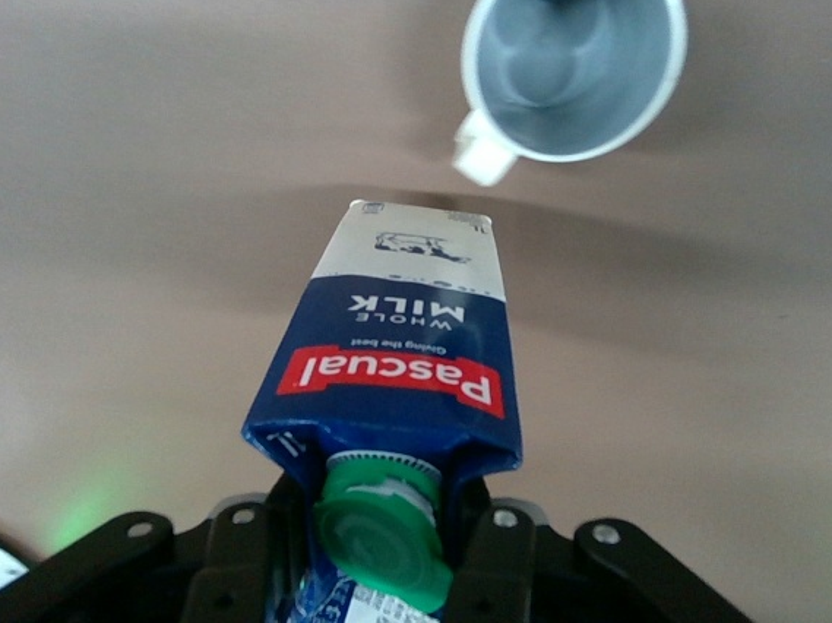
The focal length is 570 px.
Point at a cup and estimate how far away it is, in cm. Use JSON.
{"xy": [572, 53], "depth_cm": 30.2}
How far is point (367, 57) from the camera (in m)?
0.312
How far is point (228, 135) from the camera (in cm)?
33.8
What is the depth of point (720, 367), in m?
0.385
